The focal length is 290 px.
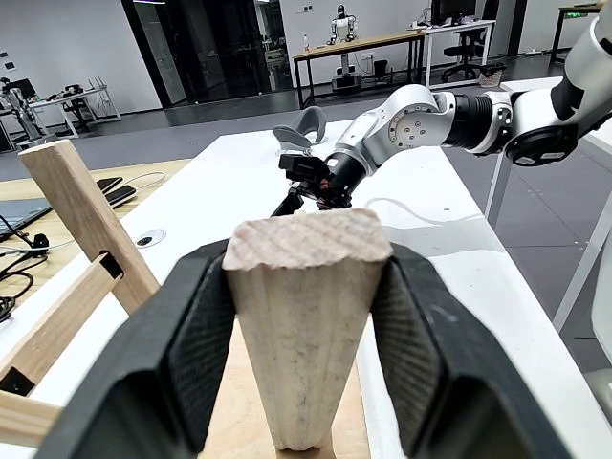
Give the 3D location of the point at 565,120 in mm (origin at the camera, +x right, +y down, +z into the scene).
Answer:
(272, -120, 299)

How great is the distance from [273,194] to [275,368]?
0.55 meters

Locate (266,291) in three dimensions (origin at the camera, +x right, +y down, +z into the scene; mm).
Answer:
(-10, 14, 74)

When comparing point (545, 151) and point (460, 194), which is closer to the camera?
point (545, 151)

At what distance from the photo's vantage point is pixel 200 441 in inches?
2.54

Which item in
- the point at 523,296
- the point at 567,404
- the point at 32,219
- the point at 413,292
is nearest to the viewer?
the point at 413,292

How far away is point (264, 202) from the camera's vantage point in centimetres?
60.0

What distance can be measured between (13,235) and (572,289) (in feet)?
4.43

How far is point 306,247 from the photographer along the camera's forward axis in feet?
0.24

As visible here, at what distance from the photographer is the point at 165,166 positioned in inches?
36.27

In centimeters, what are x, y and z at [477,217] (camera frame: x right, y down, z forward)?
(26.3, -3.0, 43.9)

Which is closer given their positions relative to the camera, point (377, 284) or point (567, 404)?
point (377, 284)

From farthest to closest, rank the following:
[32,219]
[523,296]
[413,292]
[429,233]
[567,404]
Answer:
[32,219] > [429,233] > [523,296] > [567,404] > [413,292]

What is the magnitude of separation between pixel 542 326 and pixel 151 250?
55.4 cm

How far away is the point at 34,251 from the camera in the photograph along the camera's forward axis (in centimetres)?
57.7

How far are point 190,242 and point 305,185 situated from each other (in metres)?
0.28

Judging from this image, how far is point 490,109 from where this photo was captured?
1.087 feet

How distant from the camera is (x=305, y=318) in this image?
81 millimetres

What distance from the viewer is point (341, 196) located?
0.34 metres

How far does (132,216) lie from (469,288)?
0.65 meters

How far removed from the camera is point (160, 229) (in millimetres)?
570

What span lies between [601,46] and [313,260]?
1.144 ft

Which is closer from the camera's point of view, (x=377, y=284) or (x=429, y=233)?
(x=377, y=284)
